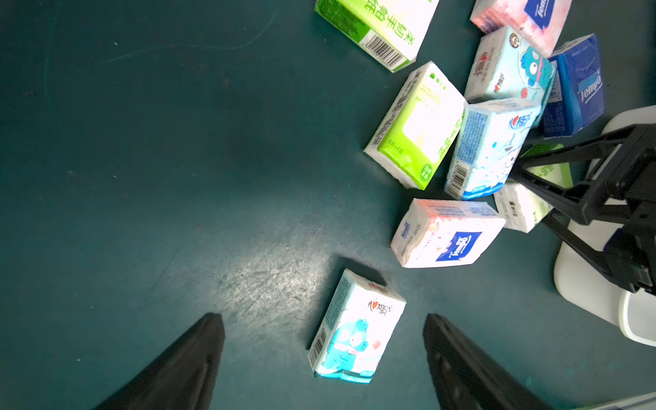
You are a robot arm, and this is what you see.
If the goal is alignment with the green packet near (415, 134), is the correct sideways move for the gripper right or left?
Right
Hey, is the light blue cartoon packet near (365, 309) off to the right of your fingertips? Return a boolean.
True
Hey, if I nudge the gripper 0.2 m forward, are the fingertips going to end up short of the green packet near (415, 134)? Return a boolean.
False
